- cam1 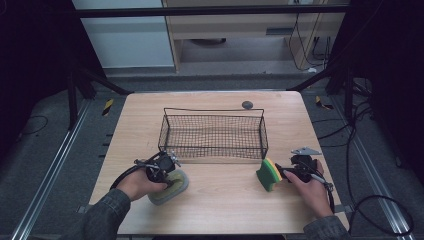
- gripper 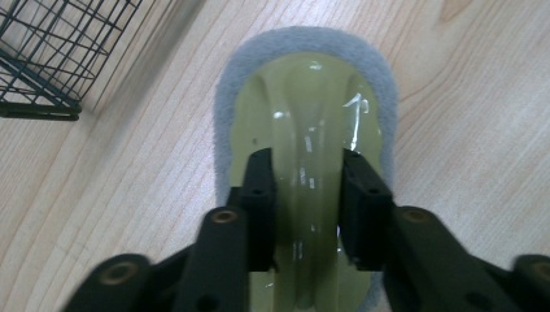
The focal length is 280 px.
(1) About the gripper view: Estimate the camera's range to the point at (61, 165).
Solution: It's about 15.2 centimetres away.
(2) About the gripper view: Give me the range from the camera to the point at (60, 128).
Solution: That's 15.0 centimetres.
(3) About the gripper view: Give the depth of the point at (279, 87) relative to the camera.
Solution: Around 8.7 centimetres.
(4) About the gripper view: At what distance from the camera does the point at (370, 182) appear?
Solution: The camera is 8.1 centimetres from the point at (370, 182).
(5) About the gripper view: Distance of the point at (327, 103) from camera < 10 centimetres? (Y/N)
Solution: Y
